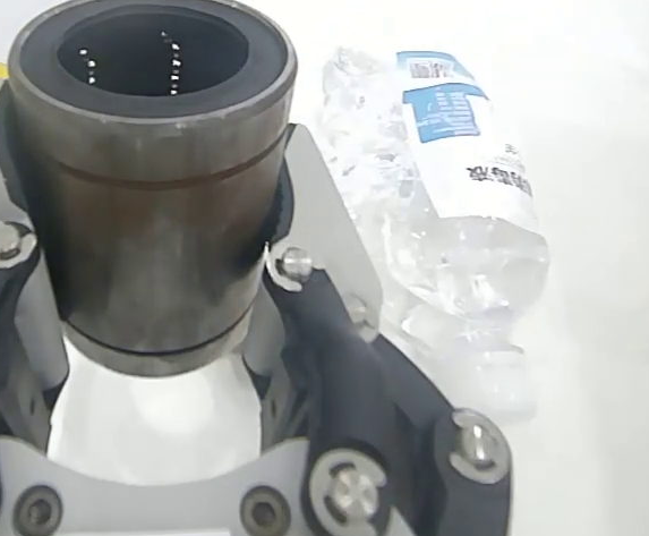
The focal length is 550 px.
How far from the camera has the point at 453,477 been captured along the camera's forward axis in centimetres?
8.2

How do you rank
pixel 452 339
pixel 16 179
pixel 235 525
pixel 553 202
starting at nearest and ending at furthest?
pixel 235 525, pixel 16 179, pixel 452 339, pixel 553 202

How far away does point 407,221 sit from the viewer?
233mm

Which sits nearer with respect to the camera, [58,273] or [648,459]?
[58,273]

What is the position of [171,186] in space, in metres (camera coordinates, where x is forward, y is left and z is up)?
(0.084, 0.023, 0.012)

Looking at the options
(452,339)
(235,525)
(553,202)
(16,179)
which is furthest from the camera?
(553,202)

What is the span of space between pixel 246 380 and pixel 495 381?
8.6 cm

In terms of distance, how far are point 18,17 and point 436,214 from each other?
1.21m

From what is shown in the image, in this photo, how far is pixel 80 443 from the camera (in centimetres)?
19.2

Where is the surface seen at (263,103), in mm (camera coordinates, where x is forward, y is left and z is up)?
(86, 9, 26)

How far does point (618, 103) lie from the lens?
38.8 cm

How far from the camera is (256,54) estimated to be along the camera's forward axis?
0.10 m

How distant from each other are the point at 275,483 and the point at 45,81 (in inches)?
2.60

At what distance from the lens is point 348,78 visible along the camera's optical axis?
261mm

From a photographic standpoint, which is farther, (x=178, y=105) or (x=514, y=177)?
(x=514, y=177)

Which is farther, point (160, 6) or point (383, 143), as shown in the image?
point (383, 143)

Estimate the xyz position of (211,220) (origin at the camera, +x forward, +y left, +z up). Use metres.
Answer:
(0.094, 0.019, 0.008)

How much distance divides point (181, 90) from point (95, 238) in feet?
0.13

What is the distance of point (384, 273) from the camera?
23.6 centimetres

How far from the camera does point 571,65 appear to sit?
15.64 inches

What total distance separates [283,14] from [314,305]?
0.30 metres

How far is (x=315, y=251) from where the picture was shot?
0.10 m

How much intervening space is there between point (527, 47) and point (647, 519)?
0.28m
